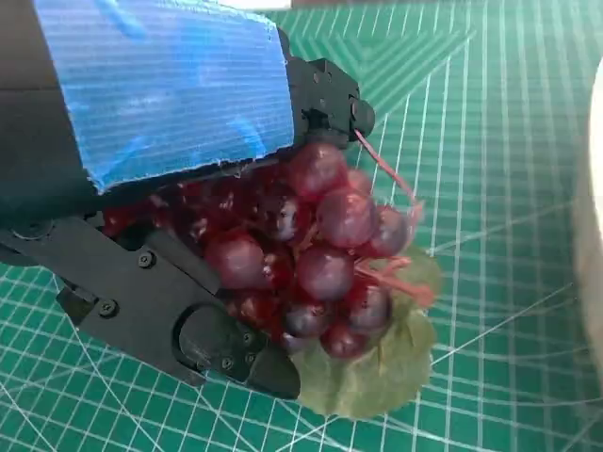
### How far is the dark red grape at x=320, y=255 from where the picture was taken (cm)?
10.6 centimeters

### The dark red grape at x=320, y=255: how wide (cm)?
1.6 centimeters

